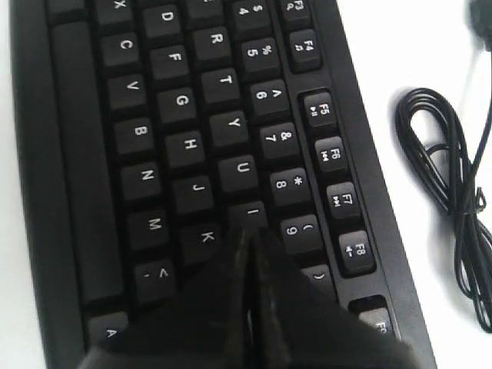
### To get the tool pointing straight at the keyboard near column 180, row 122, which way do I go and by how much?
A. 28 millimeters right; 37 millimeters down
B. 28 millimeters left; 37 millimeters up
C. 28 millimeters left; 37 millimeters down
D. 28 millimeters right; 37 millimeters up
B.

